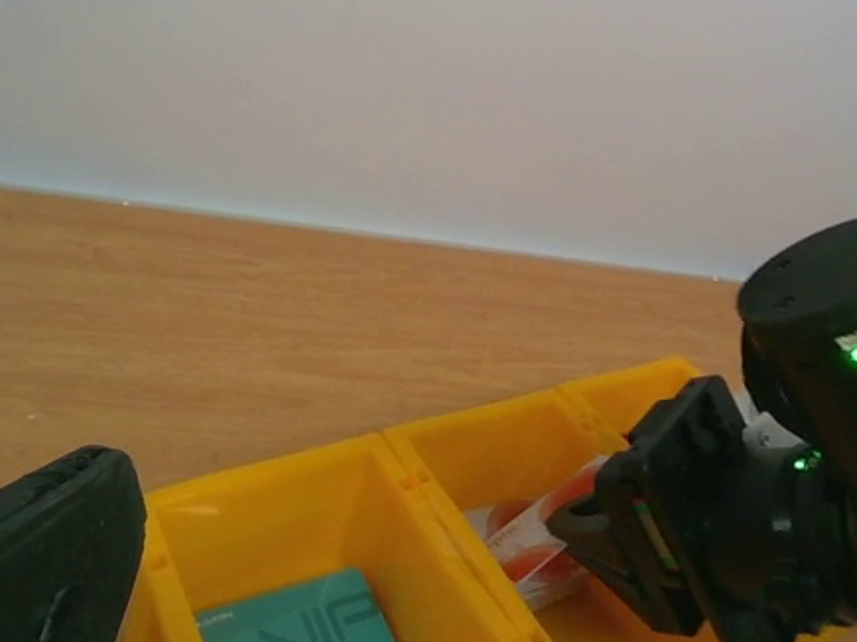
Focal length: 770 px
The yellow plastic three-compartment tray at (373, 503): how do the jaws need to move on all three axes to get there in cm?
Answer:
left: 6.2 centimeters, then down: 20.5 centimeters, then forward: 19.5 centimeters
